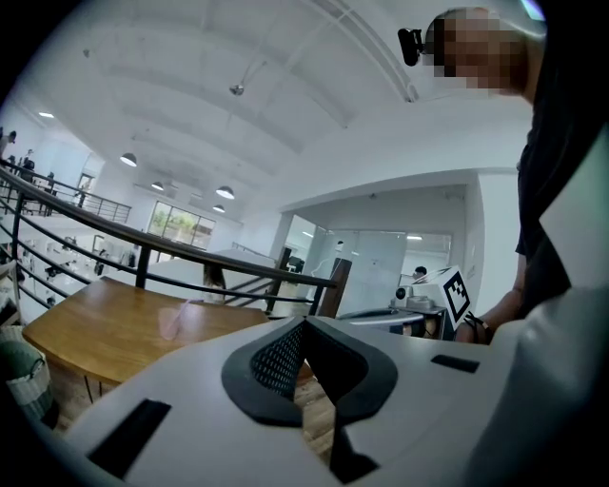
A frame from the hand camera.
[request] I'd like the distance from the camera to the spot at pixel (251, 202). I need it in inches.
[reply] 236.9
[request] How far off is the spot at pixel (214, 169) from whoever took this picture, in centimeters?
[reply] 482.2
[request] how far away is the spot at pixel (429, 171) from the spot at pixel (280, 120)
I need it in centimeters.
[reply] 311.6
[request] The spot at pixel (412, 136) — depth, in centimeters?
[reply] 116.9
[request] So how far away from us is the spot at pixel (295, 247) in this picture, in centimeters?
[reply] 485.6
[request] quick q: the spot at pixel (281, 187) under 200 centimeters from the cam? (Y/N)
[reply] N
